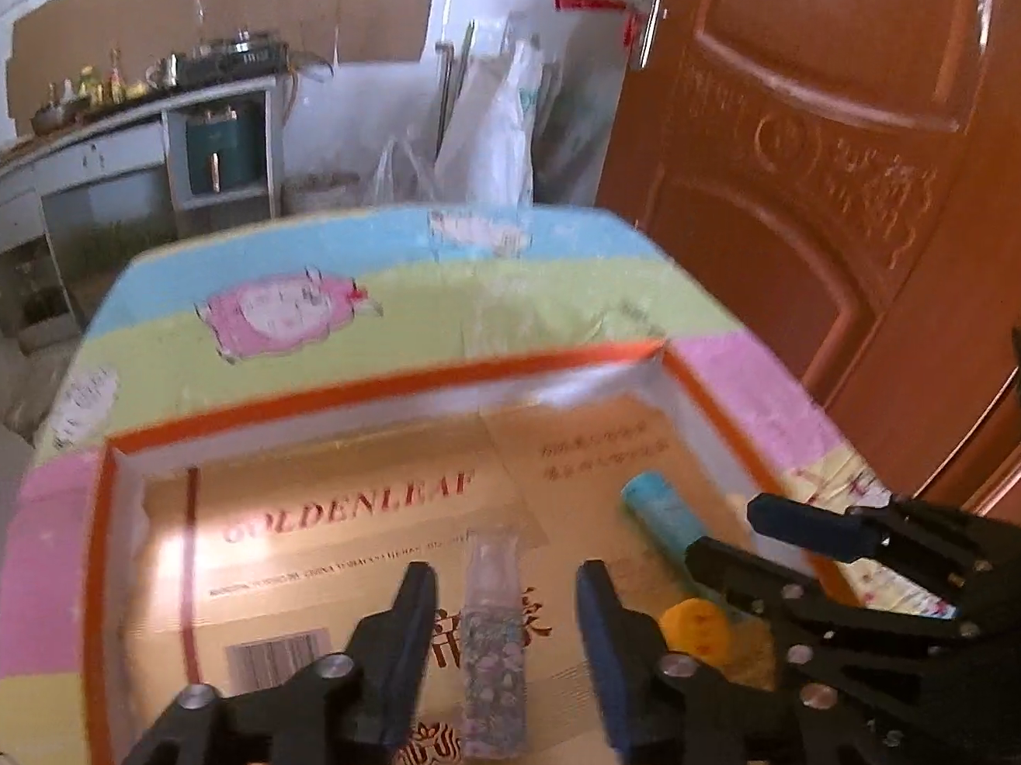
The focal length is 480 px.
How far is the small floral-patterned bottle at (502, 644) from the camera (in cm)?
15.3
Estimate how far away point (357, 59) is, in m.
1.233
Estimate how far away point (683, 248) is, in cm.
72.2
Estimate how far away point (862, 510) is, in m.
0.150
